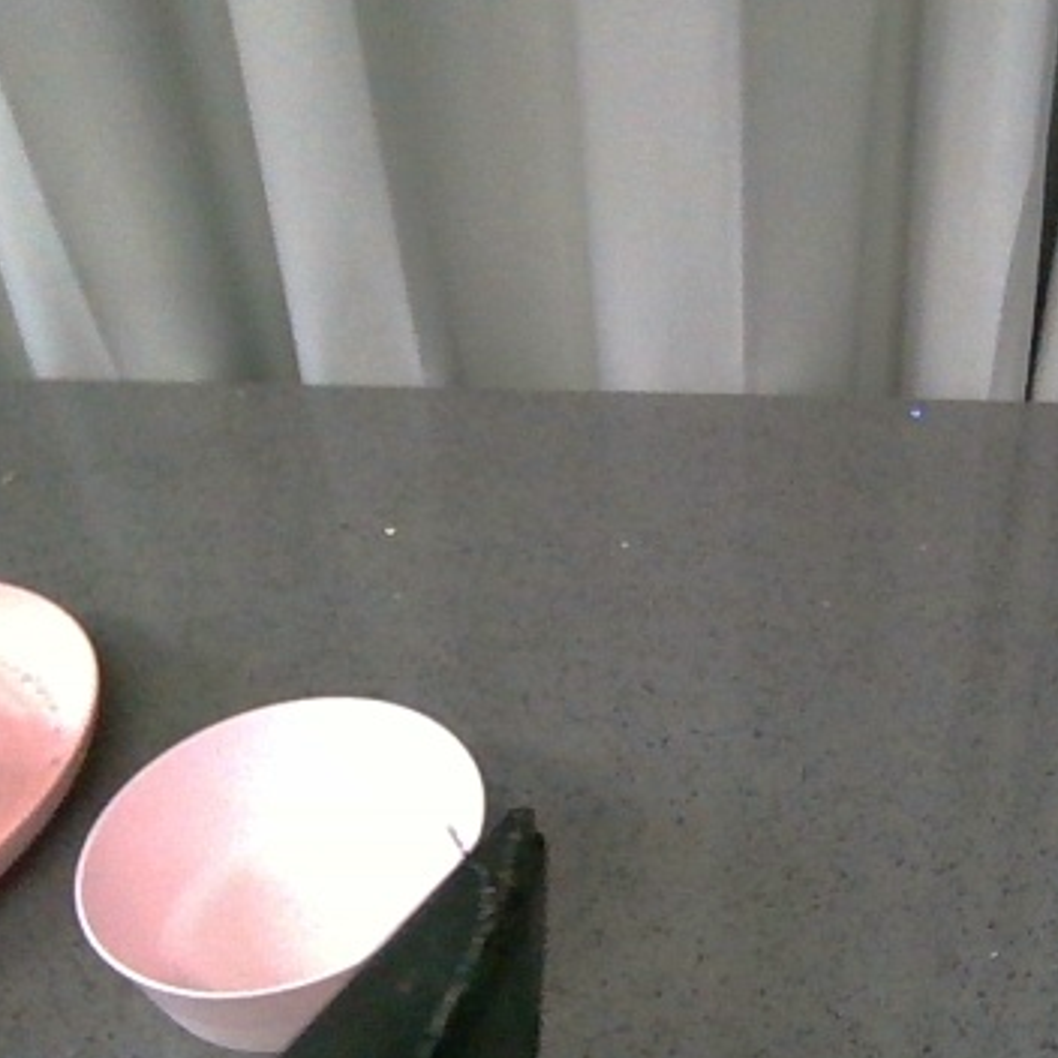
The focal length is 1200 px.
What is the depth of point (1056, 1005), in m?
0.363
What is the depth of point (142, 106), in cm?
67.6
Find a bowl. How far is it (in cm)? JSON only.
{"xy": [272, 849], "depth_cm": 41.2}
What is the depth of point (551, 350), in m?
0.752
